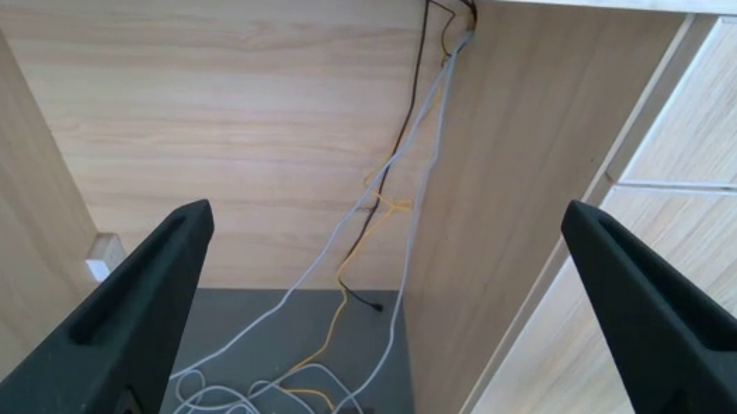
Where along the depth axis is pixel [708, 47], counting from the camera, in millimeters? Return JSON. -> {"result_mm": 289}
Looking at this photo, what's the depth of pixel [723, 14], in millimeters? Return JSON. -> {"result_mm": 275}
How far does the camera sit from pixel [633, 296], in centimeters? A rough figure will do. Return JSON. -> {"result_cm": 10}
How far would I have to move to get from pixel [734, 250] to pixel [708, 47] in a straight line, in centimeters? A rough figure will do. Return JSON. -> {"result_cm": 22}
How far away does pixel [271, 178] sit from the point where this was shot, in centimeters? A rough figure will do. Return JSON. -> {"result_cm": 97}
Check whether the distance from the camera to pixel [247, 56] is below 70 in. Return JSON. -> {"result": true}
